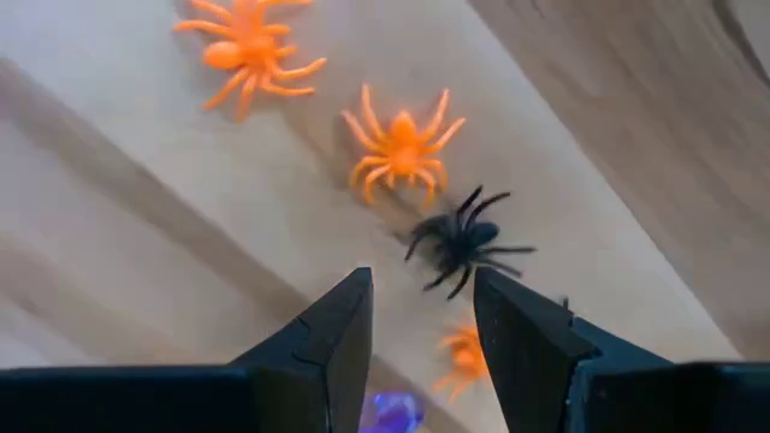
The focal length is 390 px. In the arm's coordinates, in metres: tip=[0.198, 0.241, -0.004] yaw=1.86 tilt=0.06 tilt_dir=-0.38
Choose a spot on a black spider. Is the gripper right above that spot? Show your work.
Black spider: pixel (463, 235)
Going straight down, the gripper lands at: (428, 269)
Offset right in the image ≈ 0.010 m
Offset up in the image ≈ 0.012 m
Image right, in the arm's axes = (cos(yaw), sin(yaw)) = (cos(1.86), sin(1.86)) = (-0.285, 0.958)
Image up, in the arm's axes = (-sin(yaw), cos(yaw)) = (-0.958, -0.285)
Move = offset right × image right + offset up × image up = 0.010 × (-0.285, 0.958) + 0.012 × (-0.958, -0.285) = (-0.014, 0.006) m
Target = tip + move = (0.198, 0.241) + (-0.014, 0.006) = (0.184, 0.247) m
Distance to move = √((-0.014)² + 0.006²) = 0.015 m
Lined up (within 0.02 m)? 0.015 < 0.02, so yes
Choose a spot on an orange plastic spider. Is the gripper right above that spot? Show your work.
Orange plastic spider: pixel (253, 53)
Going straight down, the gripper lands at: (428, 269)
Offset right in the image ≈ -0.044 m
Offset up in the image ≈ 0.059 m
Image right, in the arm's axes = (cos(yaw), sin(yaw)) = (cos(1.86), sin(1.86)) = (-0.285, 0.958)
Image up, in the arm's axes = (-sin(yaw), cos(yaw)) = (-0.958, -0.285)
Move = offset right × image right + offset up × image up = -0.044 × (-0.285, 0.958) + 0.059 × (-0.958, -0.285) = (-0.044, -0.059) m
Target = tip + move = (0.198, 0.241) + (-0.044, -0.059) = (0.154, 0.182) m
Distance to move = √((-0.044)² + (-0.059)²) = 0.074 m
Lined up (within 0.02 m)? 0.074 ≥ 0.02, so no
